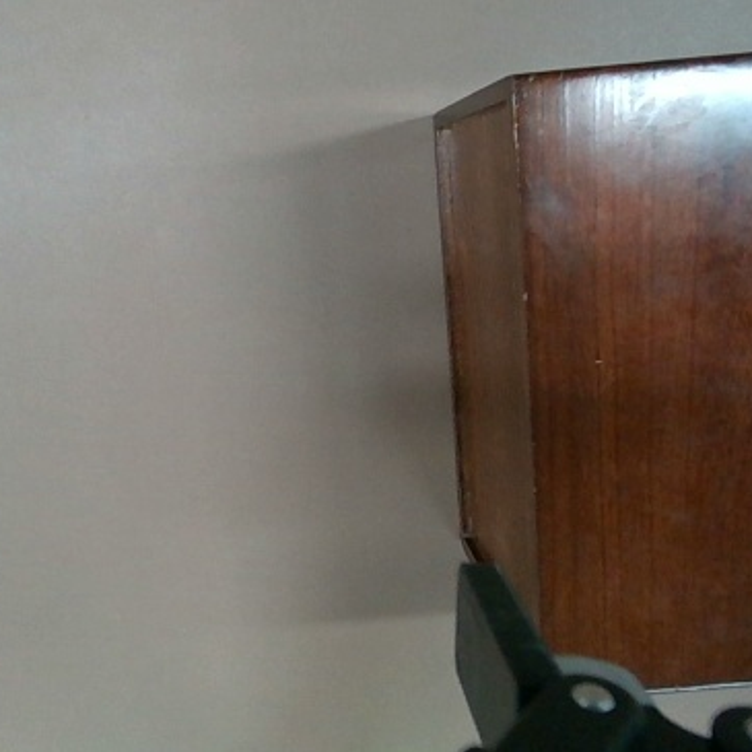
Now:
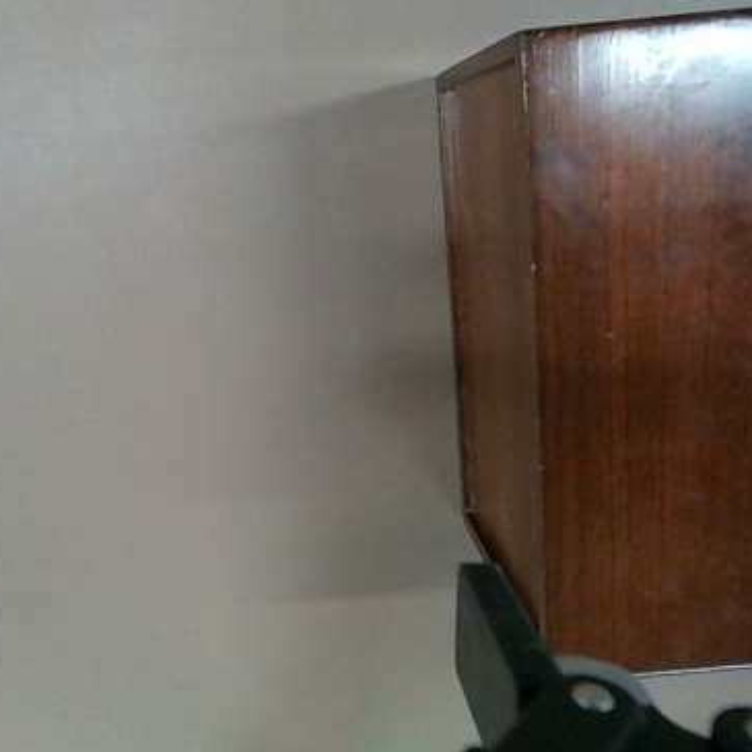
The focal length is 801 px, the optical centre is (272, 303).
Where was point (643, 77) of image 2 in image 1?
[627, 118]
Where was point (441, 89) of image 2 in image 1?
[438, 127]
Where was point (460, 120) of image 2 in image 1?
[456, 157]
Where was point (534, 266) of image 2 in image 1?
[526, 296]
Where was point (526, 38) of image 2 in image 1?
[516, 81]
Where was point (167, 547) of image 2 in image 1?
[172, 570]
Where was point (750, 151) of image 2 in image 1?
[729, 188]
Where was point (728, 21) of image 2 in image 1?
[705, 67]
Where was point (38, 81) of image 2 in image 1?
[52, 118]
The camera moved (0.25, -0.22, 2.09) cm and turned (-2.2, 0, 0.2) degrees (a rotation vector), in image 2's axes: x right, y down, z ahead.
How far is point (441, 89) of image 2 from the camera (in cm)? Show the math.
In image 1: (438, 127)
Lens distortion: small
Corrected for the turn = (438, 127) rotated by (2.2, 0, -0.2) degrees = (439, 94)
Shift in y = 94 - 89 = 5 px, too small to triangulate
Depth ~ 57.1 cm
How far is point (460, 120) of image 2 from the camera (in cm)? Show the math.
In image 1: (456, 157)
Lens distortion: small
Corrected for the turn = (456, 157) rotated by (2.2, 0, -0.2) degrees = (457, 124)
Shift in y = 124 - 120 = 4 px, too small to triangulate
Depth ~ 53.1 cm
